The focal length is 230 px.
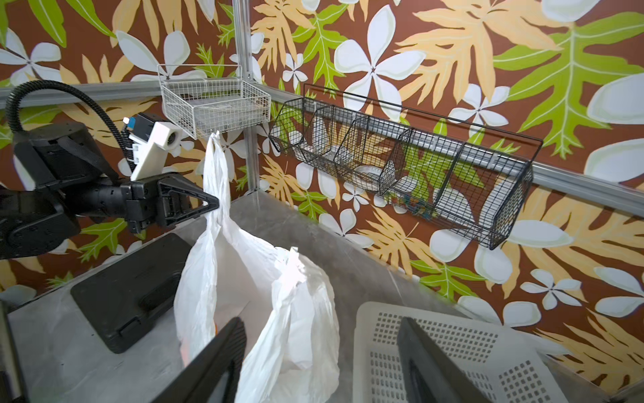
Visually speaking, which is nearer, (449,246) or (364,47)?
(364,47)

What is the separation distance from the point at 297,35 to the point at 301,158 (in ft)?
1.096

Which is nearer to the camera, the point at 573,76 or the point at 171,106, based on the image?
the point at 573,76

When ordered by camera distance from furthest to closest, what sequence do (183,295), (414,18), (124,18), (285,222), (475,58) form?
(285,222), (124,18), (414,18), (475,58), (183,295)

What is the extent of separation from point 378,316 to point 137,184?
1.591ft

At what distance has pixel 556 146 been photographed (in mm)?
408

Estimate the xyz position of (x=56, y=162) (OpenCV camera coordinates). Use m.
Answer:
(-0.322, -0.044, 0.274)

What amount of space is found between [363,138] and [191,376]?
0.621 meters

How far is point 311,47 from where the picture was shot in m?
0.622

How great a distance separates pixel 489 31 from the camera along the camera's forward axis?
0.402 meters

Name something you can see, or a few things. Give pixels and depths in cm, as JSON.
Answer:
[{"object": "perforated white basket", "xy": [453, 348], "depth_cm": 49.3}]

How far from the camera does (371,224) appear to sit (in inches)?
28.95

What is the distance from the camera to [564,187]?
0.403 metres

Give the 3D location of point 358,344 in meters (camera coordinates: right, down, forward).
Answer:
(0.071, 0.250, 0.424)

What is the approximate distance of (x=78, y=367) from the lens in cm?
44.2

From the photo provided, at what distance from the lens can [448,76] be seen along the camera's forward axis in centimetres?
46.3

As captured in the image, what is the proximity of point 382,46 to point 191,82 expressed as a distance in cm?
54.2

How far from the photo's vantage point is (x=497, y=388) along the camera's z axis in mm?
467
